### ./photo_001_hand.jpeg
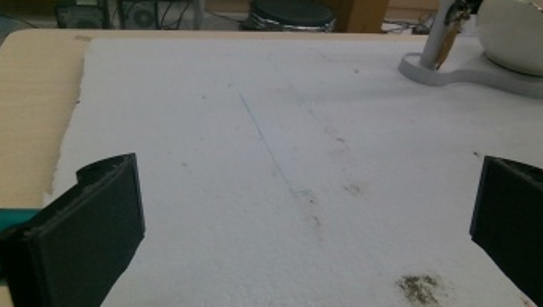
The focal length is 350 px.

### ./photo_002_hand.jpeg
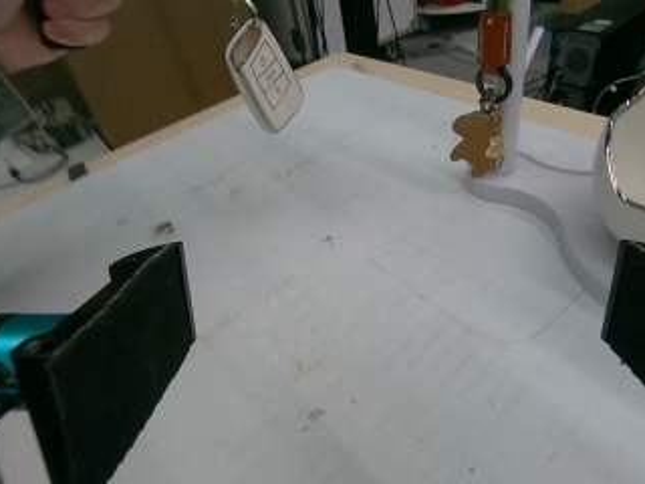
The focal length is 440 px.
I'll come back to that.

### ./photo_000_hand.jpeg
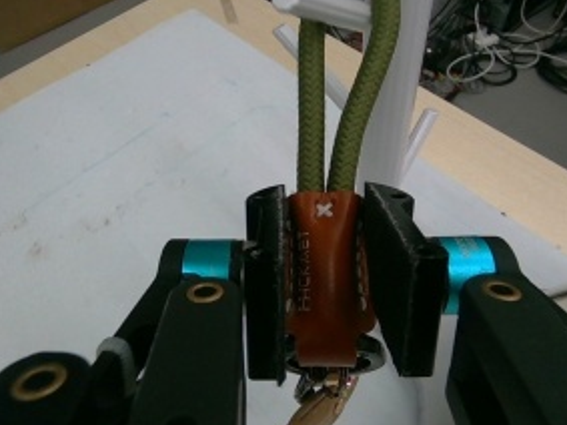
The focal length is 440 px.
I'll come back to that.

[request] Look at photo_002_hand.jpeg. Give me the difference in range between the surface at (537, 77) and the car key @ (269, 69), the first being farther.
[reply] 62.1 inches
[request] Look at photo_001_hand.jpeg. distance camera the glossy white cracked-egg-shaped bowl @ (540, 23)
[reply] 14.1 inches
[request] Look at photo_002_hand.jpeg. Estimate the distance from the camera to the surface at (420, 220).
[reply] 13.5 inches
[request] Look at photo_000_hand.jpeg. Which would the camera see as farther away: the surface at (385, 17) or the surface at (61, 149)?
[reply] the surface at (61, 149)
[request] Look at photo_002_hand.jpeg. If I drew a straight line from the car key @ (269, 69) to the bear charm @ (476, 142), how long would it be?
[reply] 6.2 inches
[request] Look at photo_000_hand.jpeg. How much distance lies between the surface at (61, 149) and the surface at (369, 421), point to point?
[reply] 13.0 inches
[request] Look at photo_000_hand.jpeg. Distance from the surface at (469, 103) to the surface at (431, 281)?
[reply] 51.8 inches
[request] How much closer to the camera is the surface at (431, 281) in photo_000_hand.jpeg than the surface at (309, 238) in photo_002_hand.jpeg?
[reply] 10.9 inches
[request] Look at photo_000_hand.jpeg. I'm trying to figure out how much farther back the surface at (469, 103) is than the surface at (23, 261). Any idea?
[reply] 36.3 inches
